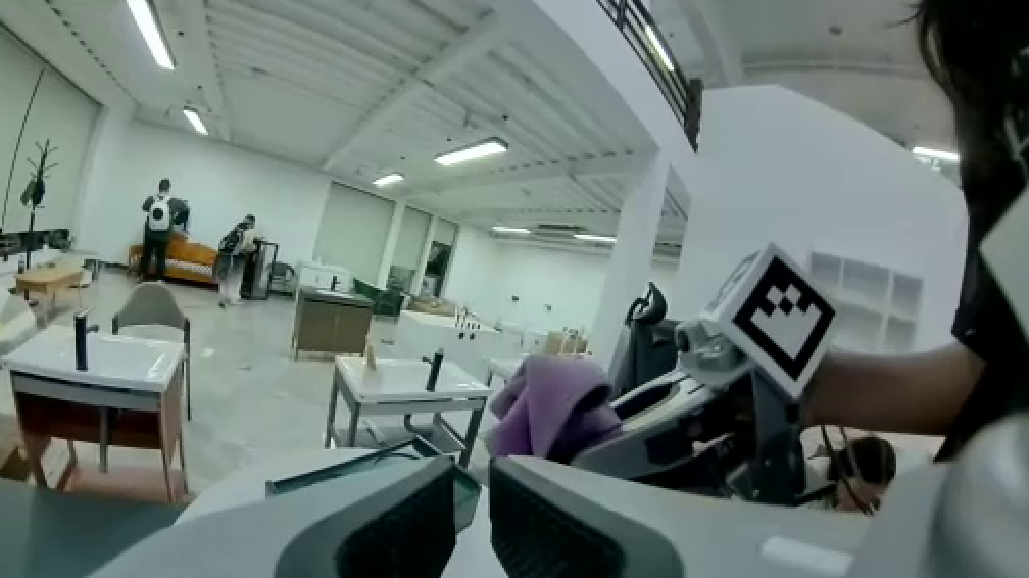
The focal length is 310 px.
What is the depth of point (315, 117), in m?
3.348
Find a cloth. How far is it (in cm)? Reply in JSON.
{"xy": [544, 403], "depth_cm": 17.7}
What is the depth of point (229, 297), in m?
4.010
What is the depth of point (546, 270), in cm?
504.3
